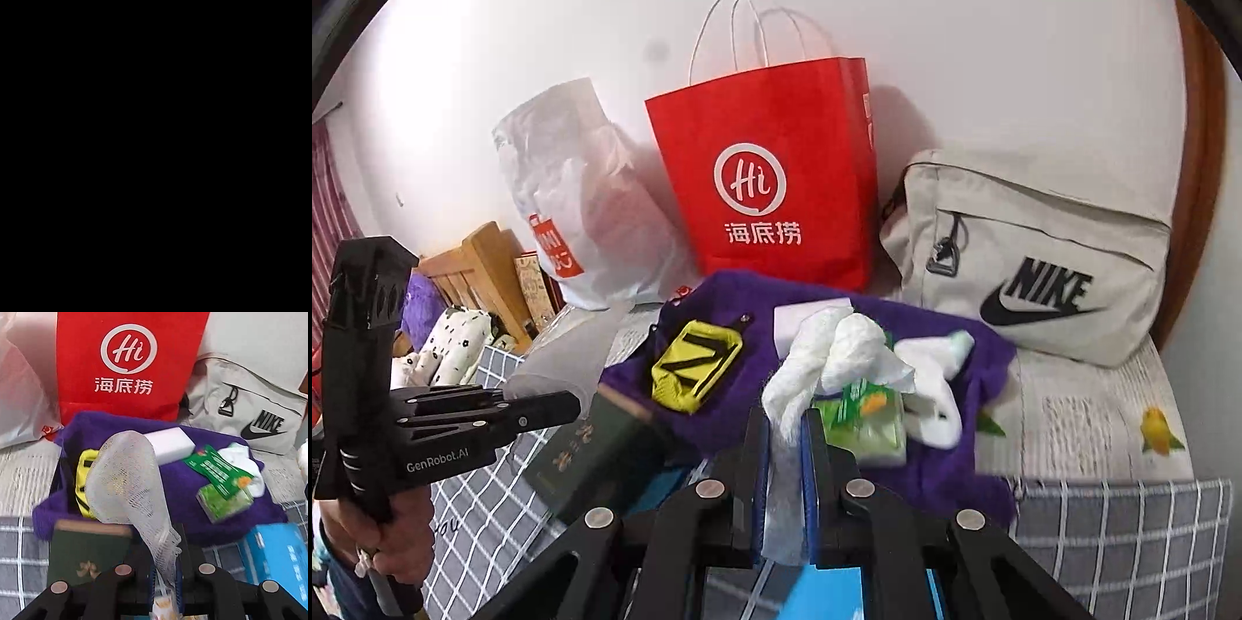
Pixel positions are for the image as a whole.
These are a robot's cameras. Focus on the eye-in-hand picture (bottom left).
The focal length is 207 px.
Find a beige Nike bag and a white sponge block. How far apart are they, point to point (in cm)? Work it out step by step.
Beige Nike bag: at (247, 411), depth ≈ 38.3 cm
White sponge block: at (169, 445), depth ≈ 32.9 cm
Difference in the image plane ≈ 18.2 cm
Depth difference = 38.3 − 32.9 = 5.4 cm
Straight-line distance = √(difference in the image plane² + depth difference²) = √(18.2² + 5.4²) = 19.0 cm
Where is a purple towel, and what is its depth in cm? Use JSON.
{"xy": [186, 515], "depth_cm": 29.0}
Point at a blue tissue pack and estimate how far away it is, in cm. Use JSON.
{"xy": [283, 566], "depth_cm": 20.9}
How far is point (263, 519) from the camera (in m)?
0.308
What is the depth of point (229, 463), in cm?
31.7
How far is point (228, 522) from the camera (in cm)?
29.2
